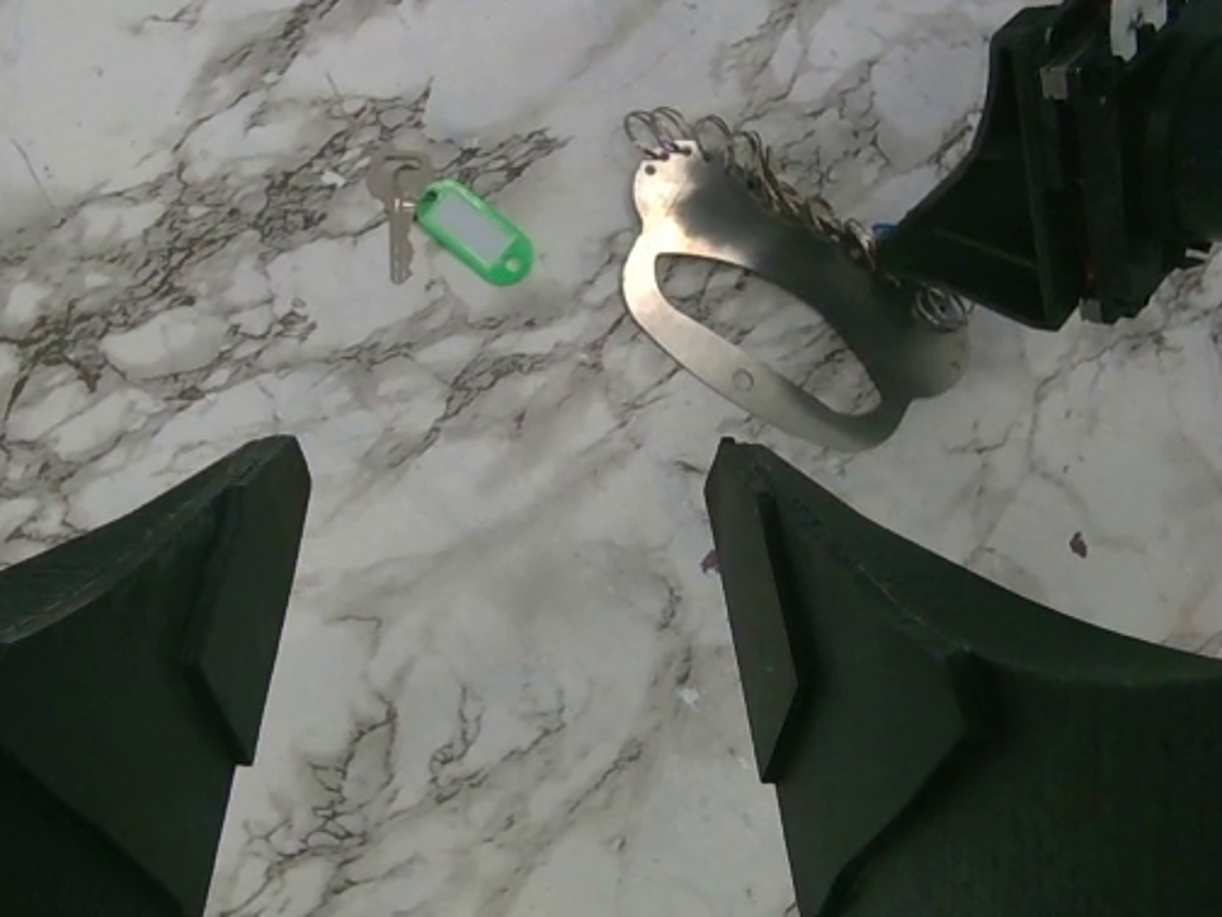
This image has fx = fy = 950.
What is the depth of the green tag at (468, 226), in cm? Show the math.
Physical span ≈ 4.8 cm
Endpoints: (425, 192), (527, 274)
Span in the image = √((527 − 425)² + (274 − 192)²) = 131 px
Depth = focal length × physical span / span in the image = 950 × 4.8 / 131 = 34.8 cm
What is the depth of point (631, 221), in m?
0.371
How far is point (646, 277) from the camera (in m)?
0.364
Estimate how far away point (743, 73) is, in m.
0.402
